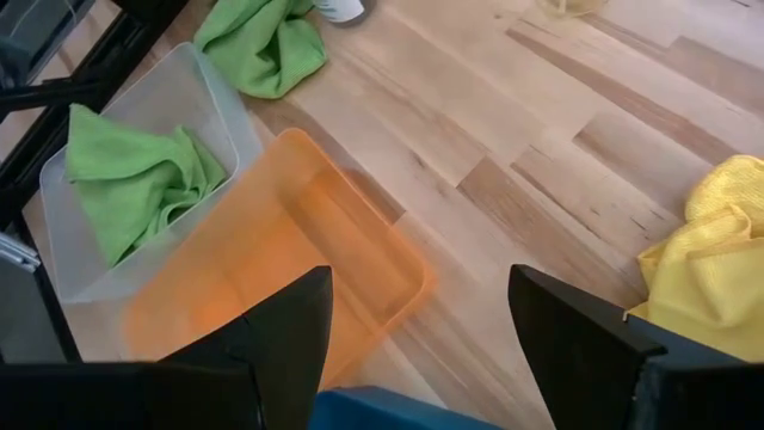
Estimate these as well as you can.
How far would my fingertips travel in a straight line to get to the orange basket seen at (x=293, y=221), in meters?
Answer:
0.307
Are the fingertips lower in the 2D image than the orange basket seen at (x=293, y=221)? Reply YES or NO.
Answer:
YES.
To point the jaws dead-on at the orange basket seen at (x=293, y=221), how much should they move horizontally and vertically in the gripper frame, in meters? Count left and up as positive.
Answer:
0.109, -0.088
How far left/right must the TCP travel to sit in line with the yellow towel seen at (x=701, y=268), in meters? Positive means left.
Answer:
-0.182
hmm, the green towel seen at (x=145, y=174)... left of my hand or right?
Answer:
left
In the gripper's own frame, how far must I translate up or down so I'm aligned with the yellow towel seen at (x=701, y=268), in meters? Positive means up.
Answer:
-0.058
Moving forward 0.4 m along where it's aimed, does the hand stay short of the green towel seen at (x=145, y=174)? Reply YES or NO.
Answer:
NO.
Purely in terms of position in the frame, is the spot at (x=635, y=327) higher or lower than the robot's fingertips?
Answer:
Lower.
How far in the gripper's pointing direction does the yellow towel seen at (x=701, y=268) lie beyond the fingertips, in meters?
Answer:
0.116
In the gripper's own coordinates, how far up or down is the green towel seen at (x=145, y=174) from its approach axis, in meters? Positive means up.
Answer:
-0.042
